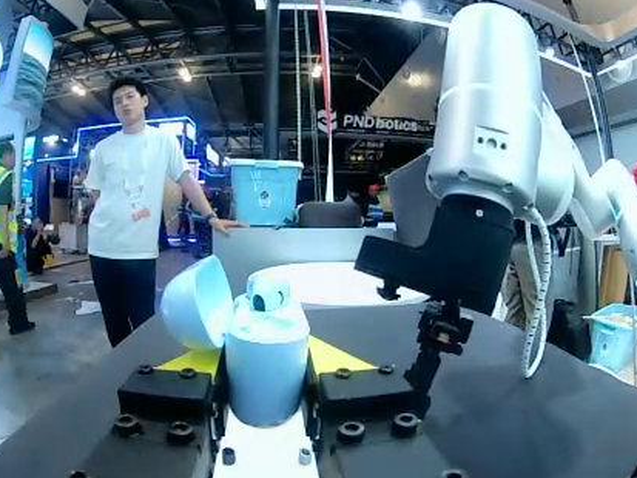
Camera distance of the point at x=235, y=255, in m?
Approx. 1.38 metres.
Answer this for the image: the point at x=148, y=187 closer to the camera than the point at x=515, y=210? (Y/N)
N.
Which is the far one, the point at x=295, y=432 or the point at x=258, y=0?
The point at x=258, y=0.
Guess how far the point at x=431, y=236 is from the lens. (Unit: m)
Approx. 0.22 metres.
Give the 3D distance separating the point at x=258, y=0 and the point at x=148, y=187. (Unit: m)
Approx. 2.56 metres.
Need depth of the point at x=431, y=319 from the camera. (Unit: m)
Approx. 0.21 metres.
